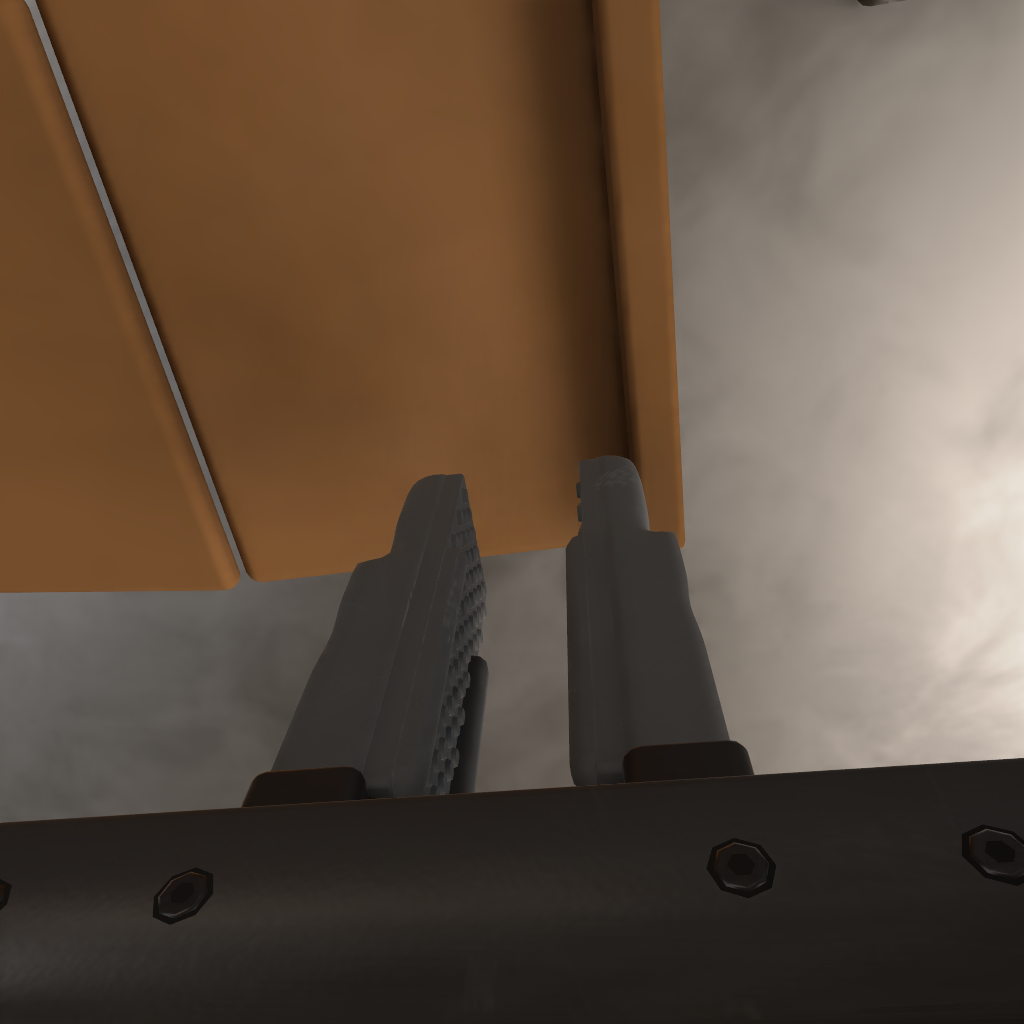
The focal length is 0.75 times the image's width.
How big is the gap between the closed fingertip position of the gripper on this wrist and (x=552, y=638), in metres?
0.18

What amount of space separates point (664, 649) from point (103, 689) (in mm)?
327

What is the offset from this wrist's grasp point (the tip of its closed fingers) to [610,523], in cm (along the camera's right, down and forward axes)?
(1.2, -0.1, -3.1)

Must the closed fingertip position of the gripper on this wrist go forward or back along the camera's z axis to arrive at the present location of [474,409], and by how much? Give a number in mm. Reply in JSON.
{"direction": "forward", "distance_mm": 19}

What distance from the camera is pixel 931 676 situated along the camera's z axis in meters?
0.33

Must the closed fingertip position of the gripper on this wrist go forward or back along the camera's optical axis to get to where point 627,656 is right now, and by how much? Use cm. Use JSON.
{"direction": "back", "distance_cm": 6.0}

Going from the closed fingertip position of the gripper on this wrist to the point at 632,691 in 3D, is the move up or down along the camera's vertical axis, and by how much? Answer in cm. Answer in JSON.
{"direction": "down", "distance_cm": 1.7}

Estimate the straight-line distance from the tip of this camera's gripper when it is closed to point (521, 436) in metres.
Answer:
0.03

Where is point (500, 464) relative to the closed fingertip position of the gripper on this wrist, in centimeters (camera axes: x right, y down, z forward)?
(-0.6, -1.4, 2.5)

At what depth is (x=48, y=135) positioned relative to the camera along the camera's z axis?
14.4cm

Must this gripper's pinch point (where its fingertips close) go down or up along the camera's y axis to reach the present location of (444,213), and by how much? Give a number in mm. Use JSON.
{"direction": "up", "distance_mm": 62}

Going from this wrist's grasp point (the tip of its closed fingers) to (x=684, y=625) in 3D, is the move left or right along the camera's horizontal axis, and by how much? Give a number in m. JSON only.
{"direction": "right", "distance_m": 0.018}

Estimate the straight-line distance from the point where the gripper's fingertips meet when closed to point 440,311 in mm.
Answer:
49

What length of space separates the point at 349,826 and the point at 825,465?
26.0 cm

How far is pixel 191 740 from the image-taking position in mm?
360

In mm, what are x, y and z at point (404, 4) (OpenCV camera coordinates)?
(-19, -89, 137)

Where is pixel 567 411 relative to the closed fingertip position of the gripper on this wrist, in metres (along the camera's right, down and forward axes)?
(0.009, -0.025, 0.019)

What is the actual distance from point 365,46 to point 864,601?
27.1cm

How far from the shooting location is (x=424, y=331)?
164 millimetres

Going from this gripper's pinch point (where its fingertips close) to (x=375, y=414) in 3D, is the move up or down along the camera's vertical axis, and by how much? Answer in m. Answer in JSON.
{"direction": "up", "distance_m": 0.025}
